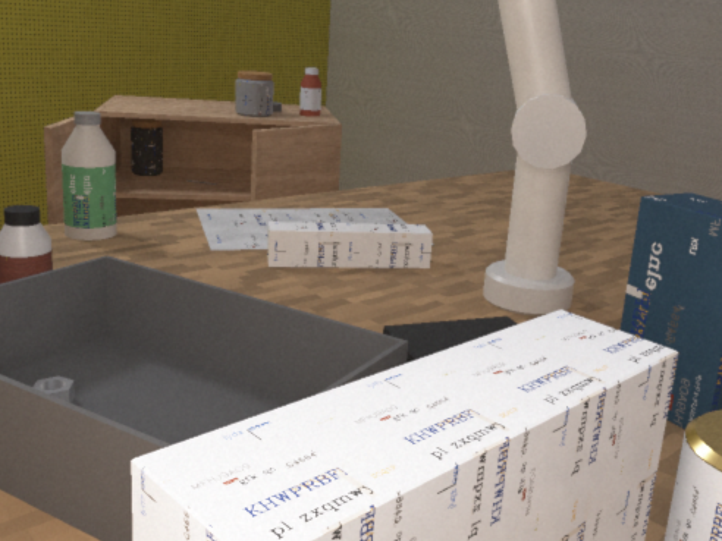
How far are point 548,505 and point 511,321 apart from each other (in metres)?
0.465

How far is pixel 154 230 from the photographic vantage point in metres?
1.061

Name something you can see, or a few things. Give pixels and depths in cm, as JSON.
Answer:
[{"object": "box", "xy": [348, 245], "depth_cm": 94.8}]

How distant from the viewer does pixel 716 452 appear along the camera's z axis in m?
0.361

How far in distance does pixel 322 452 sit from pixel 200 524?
44 millimetres

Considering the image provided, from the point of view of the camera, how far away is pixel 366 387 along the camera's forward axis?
27.8 cm

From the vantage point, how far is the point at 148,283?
67.9cm

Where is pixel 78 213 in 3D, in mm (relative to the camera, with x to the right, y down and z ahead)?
(-344, -71, 992)

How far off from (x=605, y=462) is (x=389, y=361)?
0.248 meters

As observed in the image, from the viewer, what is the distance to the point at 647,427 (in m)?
0.323

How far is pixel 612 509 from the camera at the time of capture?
1.050ft

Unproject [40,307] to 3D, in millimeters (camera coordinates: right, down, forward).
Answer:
(-255, 28, 654)

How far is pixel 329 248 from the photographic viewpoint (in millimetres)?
945

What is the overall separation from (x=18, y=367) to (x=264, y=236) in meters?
0.456

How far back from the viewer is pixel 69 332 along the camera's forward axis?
0.684 meters
